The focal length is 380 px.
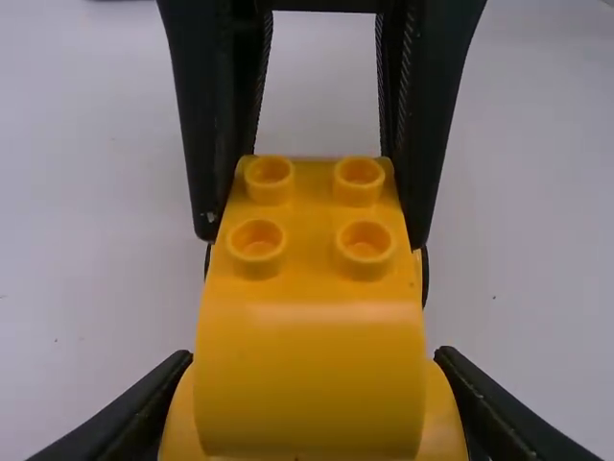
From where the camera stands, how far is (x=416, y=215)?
0.239 feet

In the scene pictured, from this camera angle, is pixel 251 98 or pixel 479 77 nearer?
pixel 251 98

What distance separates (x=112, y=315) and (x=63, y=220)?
0.057 metres

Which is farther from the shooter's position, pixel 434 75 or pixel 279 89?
pixel 279 89

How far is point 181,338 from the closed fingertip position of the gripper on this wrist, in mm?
48

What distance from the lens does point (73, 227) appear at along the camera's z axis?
15.0 centimetres

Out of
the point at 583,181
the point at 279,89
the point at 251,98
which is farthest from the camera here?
the point at 279,89

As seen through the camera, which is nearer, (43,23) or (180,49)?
(180,49)

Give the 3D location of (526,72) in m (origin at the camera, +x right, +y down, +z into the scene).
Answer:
(0.134, -0.102, 0.235)

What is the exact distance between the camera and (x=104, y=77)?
23.9 cm

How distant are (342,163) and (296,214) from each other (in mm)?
14

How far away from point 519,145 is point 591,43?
153 millimetres

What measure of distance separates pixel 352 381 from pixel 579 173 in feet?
0.548

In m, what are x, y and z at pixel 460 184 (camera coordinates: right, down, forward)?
(0.064, -0.022, 0.164)

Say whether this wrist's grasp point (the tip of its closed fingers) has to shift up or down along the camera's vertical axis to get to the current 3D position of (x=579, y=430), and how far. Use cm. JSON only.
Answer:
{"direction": "down", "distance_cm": 1.7}

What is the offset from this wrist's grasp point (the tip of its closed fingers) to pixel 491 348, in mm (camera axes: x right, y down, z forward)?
(53, 0, 19)

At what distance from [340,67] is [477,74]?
0.087m

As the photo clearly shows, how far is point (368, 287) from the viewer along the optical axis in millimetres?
61

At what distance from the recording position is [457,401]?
0.069 m

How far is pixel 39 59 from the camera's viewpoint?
0.259 m

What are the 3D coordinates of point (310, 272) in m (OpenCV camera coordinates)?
(-0.001, 0.006, 0.063)

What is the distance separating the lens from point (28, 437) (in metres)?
0.098

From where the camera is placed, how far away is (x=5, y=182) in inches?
6.66

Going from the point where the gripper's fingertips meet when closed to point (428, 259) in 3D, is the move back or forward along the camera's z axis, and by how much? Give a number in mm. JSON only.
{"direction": "forward", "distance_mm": 41}

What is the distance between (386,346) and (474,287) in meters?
0.083

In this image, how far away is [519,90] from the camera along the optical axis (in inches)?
8.66

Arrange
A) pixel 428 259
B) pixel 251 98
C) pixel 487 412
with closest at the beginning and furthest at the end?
pixel 487 412 → pixel 251 98 → pixel 428 259
